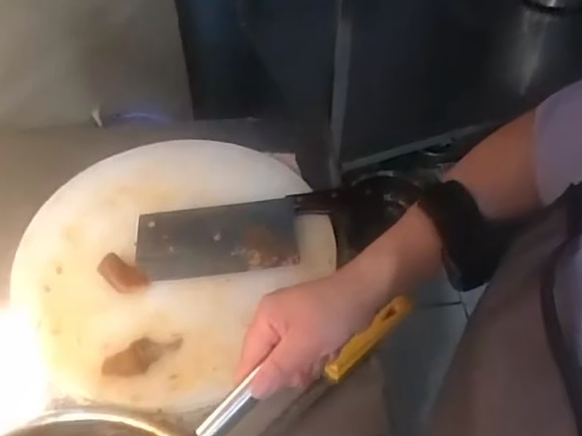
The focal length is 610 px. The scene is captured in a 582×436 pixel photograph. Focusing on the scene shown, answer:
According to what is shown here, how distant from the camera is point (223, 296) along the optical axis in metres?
0.686

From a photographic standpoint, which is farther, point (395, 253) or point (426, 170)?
point (426, 170)

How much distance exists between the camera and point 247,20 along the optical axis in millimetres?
1471

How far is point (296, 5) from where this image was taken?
1533 millimetres

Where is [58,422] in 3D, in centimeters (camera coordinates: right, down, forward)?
(-23.2, 20.4, 61.4)

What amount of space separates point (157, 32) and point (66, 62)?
0.197 metres

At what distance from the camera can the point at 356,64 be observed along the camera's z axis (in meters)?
1.116

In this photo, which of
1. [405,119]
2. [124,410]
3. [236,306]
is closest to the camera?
[124,410]

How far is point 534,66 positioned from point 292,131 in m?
0.582

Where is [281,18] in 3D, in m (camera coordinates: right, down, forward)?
(-0.025, -0.502, 1.525)

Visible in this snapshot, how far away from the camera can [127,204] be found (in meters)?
0.771

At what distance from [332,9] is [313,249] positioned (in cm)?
105.5

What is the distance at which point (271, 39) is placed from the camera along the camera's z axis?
153.7 centimetres

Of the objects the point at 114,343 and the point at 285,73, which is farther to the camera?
the point at 285,73

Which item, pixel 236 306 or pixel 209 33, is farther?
pixel 209 33

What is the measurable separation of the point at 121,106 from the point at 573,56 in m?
1.029

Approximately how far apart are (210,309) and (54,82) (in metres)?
0.699

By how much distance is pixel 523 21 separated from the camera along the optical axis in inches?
52.69

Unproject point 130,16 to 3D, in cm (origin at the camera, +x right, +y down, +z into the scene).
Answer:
(-31.4, -39.5, 119.6)

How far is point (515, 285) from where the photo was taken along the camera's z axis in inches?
13.28

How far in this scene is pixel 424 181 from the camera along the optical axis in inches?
63.16

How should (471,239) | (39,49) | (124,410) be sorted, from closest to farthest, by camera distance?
(471,239)
(124,410)
(39,49)

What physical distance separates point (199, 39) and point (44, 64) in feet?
1.331
